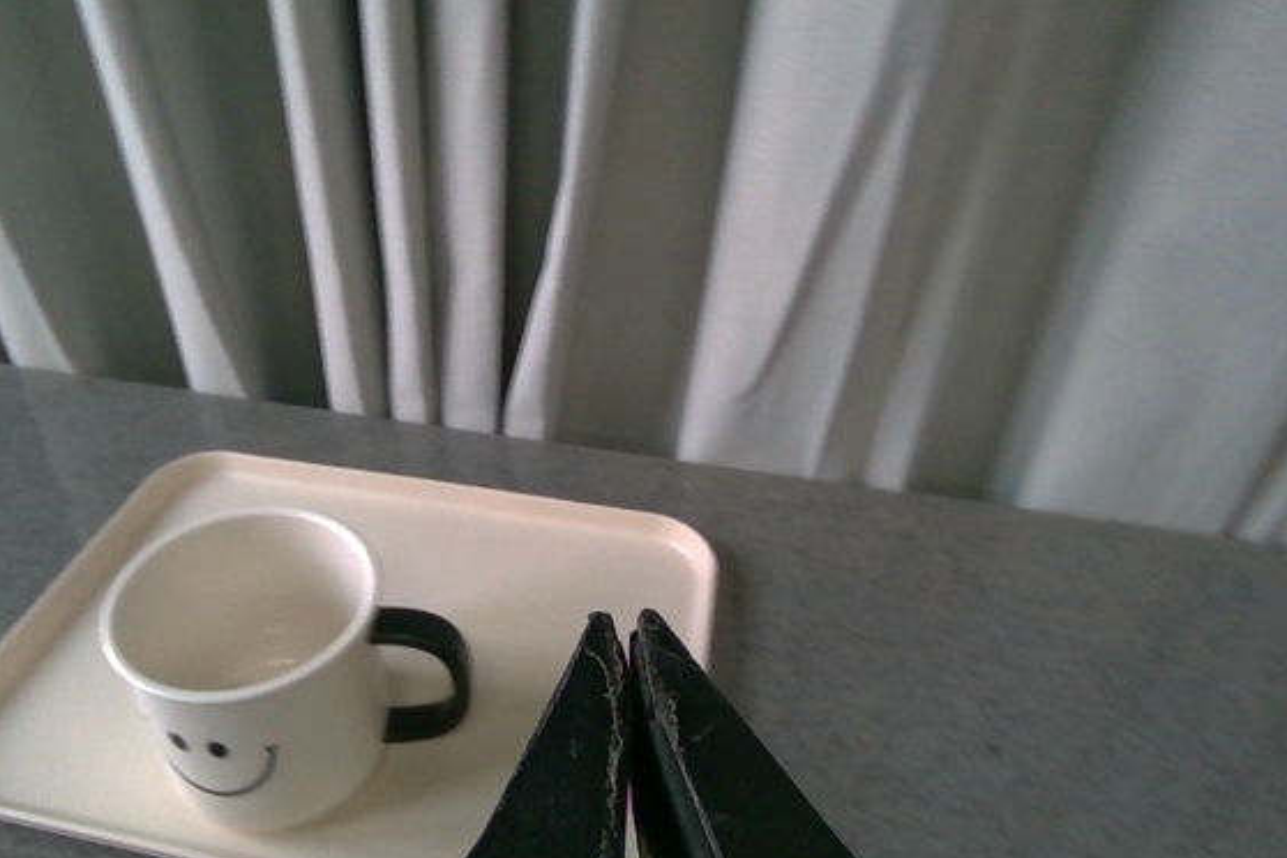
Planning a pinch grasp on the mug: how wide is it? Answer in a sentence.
For the mug, the width is 8.6 centimetres.
